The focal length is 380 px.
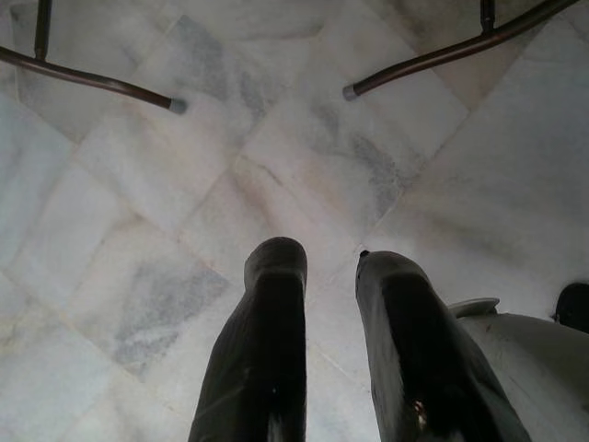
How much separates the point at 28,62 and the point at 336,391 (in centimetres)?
74.7

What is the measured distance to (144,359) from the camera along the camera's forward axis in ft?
2.284

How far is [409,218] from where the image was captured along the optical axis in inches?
25.56

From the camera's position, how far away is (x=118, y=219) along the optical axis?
0.716 m

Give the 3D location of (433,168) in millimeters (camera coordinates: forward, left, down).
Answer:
(650, -234, -90)

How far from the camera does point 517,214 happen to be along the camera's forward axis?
62.7 cm

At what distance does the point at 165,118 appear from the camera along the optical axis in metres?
0.717

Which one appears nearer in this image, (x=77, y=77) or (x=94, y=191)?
(x=77, y=77)

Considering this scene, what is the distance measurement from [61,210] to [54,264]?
107 mm

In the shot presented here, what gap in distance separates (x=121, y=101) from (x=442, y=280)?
0.686 meters

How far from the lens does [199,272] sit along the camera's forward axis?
68.9cm

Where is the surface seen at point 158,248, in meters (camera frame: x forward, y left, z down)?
(0.701, 0.259, 0.051)

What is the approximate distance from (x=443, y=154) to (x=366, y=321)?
627 mm

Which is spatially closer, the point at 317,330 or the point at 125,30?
the point at 317,330

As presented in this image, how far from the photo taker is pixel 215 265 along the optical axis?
685mm

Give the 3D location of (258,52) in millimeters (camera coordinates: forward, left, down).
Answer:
(704, 74, -314)

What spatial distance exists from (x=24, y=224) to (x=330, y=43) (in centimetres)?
69.2

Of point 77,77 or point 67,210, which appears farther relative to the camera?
point 67,210

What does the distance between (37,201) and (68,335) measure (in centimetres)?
27.2

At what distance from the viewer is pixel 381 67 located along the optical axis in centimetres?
67.5

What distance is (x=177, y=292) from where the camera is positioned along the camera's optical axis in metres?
0.693
